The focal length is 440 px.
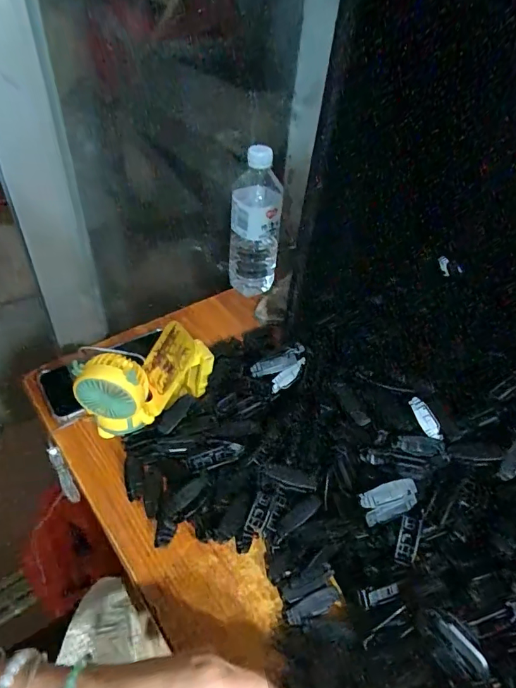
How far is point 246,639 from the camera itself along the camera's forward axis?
35.7cm

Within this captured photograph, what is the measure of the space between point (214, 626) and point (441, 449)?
0.255m

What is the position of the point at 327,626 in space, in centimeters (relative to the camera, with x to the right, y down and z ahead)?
(5.6, 22.8, 35.3)

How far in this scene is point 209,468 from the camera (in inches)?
16.34

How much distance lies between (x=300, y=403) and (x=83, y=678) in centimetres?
27.1

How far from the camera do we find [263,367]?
0.460 meters

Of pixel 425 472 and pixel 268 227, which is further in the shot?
pixel 268 227

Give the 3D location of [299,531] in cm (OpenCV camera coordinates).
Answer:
(3.7, 16.7, 39.0)

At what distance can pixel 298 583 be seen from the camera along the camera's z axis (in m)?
0.372

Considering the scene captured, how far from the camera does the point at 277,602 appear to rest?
37.7 centimetres

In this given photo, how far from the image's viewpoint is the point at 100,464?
1.517 ft

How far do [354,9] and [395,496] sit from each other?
0.372 m

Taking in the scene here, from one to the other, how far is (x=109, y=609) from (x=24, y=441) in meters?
0.884

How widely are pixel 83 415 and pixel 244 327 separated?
24.8 cm

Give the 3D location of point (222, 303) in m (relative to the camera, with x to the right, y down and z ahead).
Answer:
(-0.052, -0.061, 0.652)

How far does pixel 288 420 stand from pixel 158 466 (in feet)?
0.449

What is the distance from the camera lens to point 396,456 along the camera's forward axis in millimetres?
405

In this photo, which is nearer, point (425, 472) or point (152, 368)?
point (425, 472)

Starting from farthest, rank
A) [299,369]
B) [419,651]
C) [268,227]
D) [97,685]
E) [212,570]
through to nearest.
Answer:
1. [268,227]
2. [299,369]
3. [212,570]
4. [419,651]
5. [97,685]

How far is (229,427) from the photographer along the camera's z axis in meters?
0.442

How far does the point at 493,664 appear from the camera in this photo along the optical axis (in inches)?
12.94

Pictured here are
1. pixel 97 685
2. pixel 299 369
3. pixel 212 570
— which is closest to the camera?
pixel 97 685

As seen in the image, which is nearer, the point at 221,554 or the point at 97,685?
the point at 97,685
